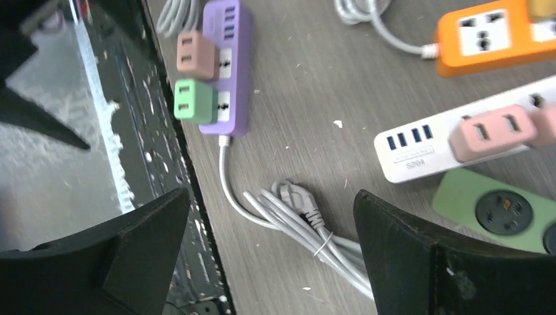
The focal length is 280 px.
Suppose you list the objects from nearest to farthest relative to the camera. Is the pink plug @ (495, 131) listed earlier than the green plug @ (195, 95)?
Answer: yes
Does a tool sliding straight from the pink plug @ (495, 131) to the purple power strip move toward the image's left edge?
Answer: yes
Suppose the image is cut in two down the middle and only the right piece is saved. Is the white adapter in the saved piece?
Answer: yes
Is the left half of the image free of the white adapter?
Answer: yes
In a left-right flipped copy of this picture, which side would the pink plug @ (495, 131) be on relative to the purple power strip, left or right?
Answer: left
